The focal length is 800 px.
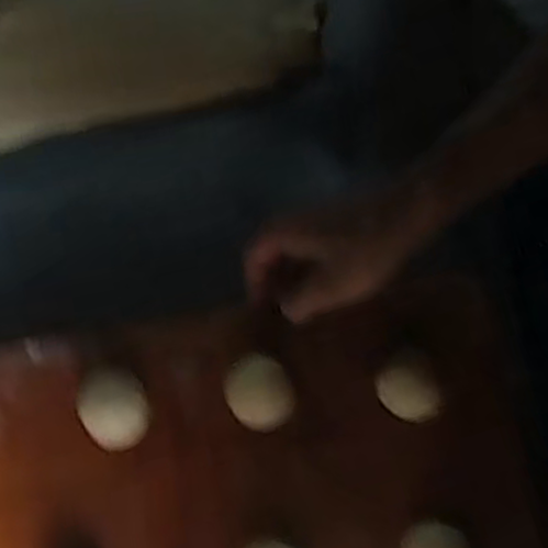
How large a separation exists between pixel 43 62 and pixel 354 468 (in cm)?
39.1

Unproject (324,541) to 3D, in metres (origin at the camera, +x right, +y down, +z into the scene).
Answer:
(0.032, 0.171, 0.512)

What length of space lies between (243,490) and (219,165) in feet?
0.840

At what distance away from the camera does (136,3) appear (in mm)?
659

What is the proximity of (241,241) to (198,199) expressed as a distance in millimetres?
48

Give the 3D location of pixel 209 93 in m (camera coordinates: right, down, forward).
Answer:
(-0.052, -0.144, 0.638)

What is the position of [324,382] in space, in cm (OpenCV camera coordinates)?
(3.5, 7.5, 55.1)

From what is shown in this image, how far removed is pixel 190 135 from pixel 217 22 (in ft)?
0.318

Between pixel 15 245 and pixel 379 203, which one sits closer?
pixel 379 203

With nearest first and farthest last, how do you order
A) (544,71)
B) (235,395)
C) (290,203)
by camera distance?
(544,71) < (235,395) < (290,203)

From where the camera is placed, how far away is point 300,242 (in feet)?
1.597

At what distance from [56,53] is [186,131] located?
117 millimetres

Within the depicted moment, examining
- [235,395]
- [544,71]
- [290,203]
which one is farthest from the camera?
[290,203]

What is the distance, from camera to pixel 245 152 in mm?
640

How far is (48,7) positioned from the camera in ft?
2.148

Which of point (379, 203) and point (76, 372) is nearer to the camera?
point (379, 203)

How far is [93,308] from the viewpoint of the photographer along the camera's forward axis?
0.644 m

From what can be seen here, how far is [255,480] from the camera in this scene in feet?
1.741

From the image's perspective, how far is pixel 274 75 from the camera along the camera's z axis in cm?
63.9

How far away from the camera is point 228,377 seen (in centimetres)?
54.3

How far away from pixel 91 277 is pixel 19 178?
9.8 centimetres

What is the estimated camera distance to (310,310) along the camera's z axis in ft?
1.607
